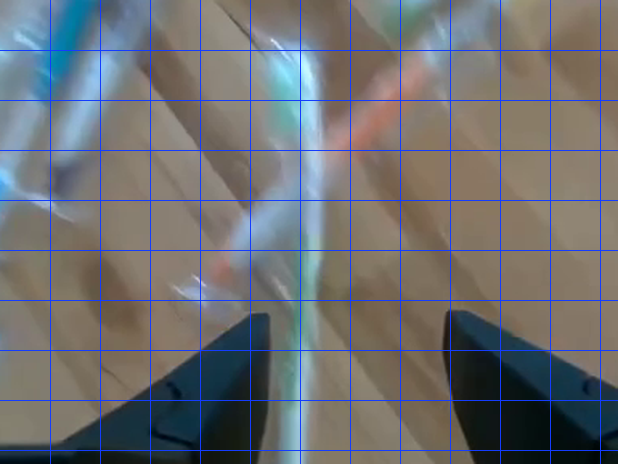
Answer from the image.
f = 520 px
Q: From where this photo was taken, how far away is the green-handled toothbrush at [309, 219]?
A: Maybe 20.1 cm.
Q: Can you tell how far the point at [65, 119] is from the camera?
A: 22.2 cm, roughly.
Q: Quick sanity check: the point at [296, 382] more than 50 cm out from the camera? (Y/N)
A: N
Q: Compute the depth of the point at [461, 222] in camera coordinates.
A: 19.8 cm or so.
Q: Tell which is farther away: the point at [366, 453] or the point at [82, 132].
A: My answer is the point at [82, 132].
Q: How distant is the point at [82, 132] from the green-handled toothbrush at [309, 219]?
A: My estimate is 10.4 cm.
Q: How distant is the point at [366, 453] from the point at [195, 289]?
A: It's about 9.0 cm.
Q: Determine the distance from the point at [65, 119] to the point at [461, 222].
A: It comes to 16.9 cm.
